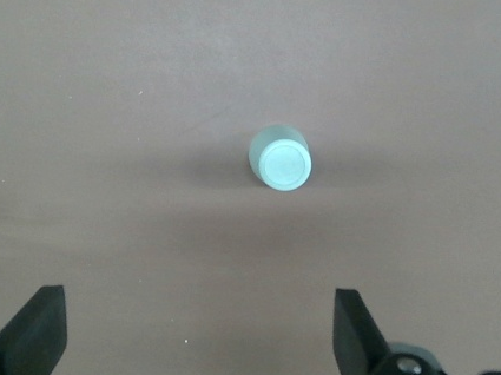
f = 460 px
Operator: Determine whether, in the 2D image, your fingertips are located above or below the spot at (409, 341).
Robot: Above
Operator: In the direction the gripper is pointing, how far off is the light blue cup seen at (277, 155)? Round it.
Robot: ~33 cm
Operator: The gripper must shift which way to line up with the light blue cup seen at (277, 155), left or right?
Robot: Right
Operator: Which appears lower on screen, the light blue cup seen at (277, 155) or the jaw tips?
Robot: The jaw tips
